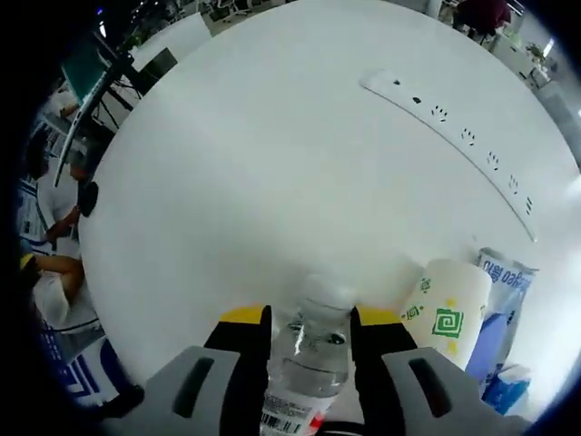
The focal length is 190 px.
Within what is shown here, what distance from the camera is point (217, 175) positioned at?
0.576 feet

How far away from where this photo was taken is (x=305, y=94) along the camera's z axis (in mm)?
184

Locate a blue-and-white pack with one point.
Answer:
(504, 295)

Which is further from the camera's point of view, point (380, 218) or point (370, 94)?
point (370, 94)

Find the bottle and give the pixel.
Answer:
[309, 359]

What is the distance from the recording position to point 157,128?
0.704 feet

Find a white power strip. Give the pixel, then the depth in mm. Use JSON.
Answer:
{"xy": [454, 132], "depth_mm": 155}

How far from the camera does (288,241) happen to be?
0.504 ft

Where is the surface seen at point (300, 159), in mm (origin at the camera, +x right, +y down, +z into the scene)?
(-5, -56, 167)

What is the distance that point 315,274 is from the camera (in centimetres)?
14.6

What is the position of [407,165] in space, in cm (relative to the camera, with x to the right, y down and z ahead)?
(9.2, -5.1, 15.4)

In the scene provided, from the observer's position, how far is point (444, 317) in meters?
0.073

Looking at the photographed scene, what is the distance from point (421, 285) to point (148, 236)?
27.7 centimetres

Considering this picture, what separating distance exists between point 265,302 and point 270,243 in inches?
1.96

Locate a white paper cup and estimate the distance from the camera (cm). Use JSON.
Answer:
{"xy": [447, 313], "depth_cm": 7.4}

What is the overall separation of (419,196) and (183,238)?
0.754 ft

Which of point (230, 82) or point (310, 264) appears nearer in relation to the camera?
point (310, 264)

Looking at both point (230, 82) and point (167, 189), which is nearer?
point (167, 189)

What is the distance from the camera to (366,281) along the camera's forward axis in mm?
140

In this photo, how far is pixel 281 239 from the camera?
0.507 feet

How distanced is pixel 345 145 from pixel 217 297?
18.2cm
